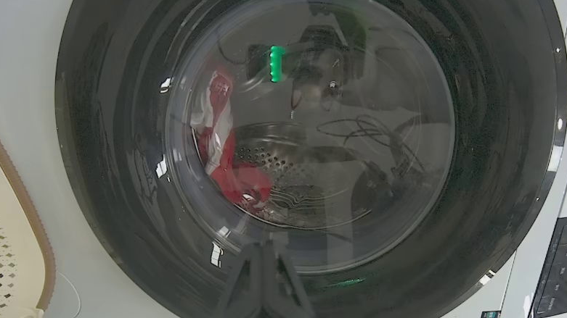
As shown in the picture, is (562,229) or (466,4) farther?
(562,229)

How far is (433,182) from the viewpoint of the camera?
1.198ft

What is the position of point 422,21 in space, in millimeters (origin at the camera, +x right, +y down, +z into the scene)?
(117, -116, 310)

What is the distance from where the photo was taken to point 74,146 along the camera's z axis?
330 mm

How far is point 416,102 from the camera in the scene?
358 millimetres

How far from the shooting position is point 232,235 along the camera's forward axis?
16.42 inches

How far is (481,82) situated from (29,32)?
414 mm

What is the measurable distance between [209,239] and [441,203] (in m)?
0.249

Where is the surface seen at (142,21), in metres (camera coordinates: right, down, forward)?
(-0.117, -0.114, 0.299)

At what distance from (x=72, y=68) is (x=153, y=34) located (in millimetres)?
78

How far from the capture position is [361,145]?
38.7cm

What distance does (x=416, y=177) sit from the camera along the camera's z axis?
0.374 m

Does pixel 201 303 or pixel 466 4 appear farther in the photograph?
pixel 201 303

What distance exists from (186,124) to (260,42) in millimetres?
114

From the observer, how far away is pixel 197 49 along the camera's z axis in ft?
1.115

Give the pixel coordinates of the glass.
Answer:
(226, 167)

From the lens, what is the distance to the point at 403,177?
38.0 cm
